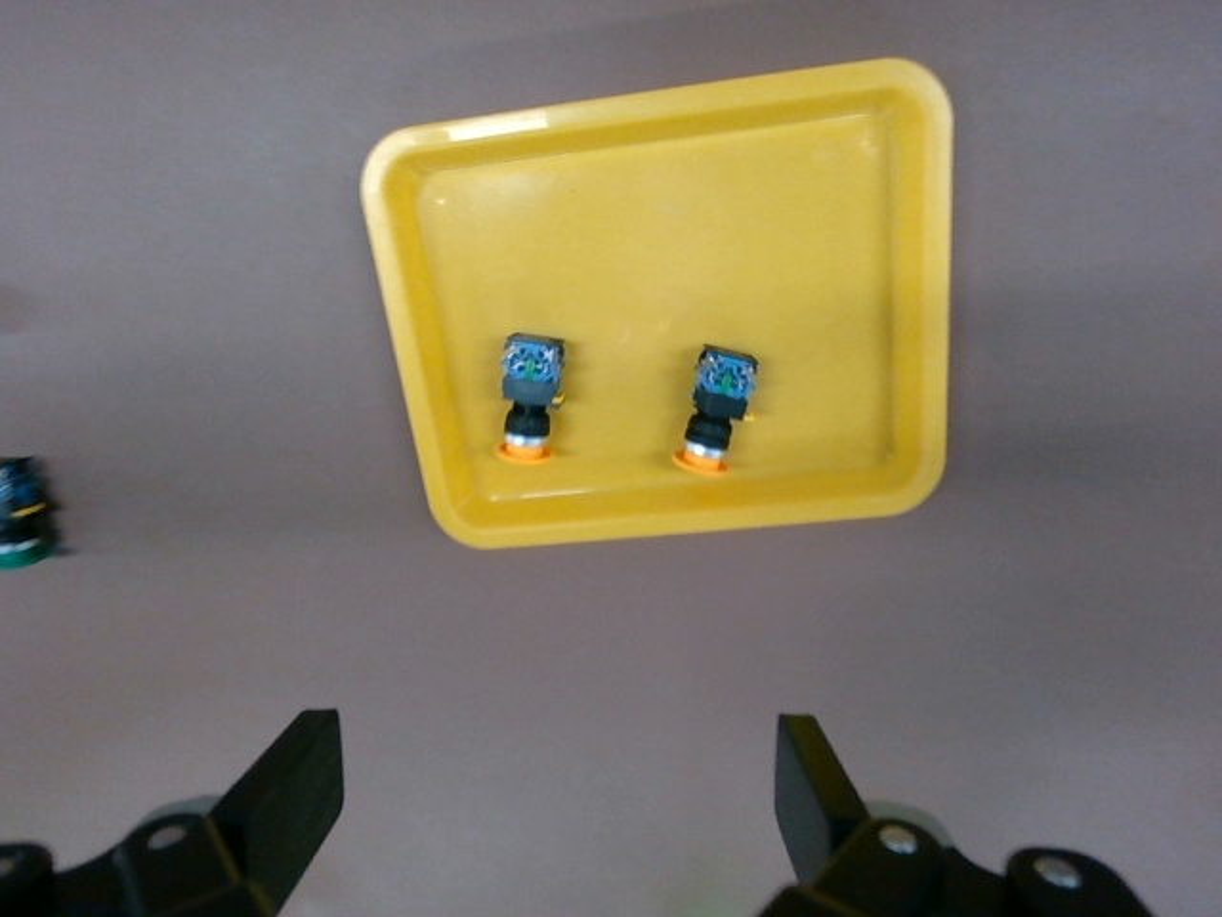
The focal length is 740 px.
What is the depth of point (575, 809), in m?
0.600
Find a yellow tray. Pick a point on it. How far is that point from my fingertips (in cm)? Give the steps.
Where the fingertips would meet: pixel (567, 730), depth ≈ 16.4 cm
Yellow tray: pixel (760, 214), depth ≈ 44.5 cm
Ahead = object depth - fingertip depth = 44.5 - 16.4 = 28.1 cm
Right of the fingertips ≈ 9.8 cm
Down from the fingertips ≈ -20.9 cm
Distance = √(ahead² + right² + down²) = √(28.1² + 9.8² + (-20.9)²) = 36.4 cm
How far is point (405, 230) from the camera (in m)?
0.449
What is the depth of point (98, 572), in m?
0.561
